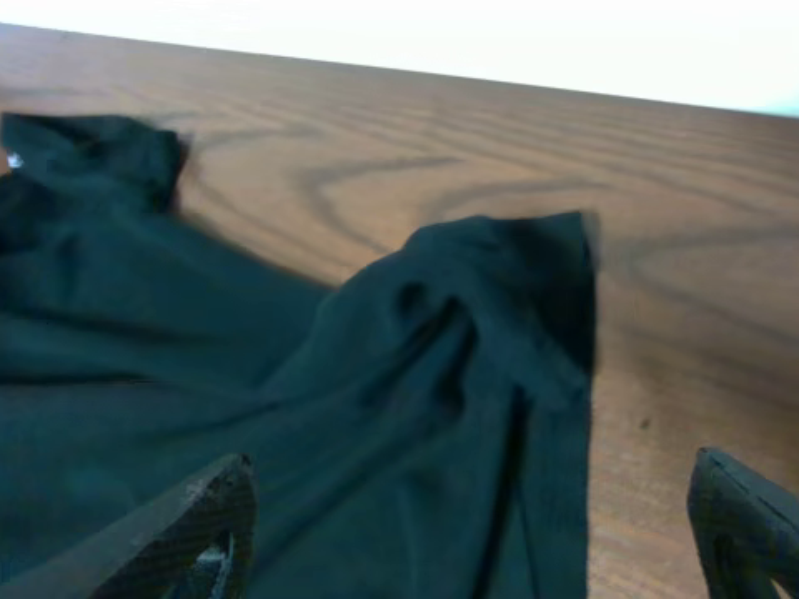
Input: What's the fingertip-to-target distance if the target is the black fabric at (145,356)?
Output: 28.8 centimetres
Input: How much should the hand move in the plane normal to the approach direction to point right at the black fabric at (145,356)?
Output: 18.9 centimetres left and 9.1 centimetres down
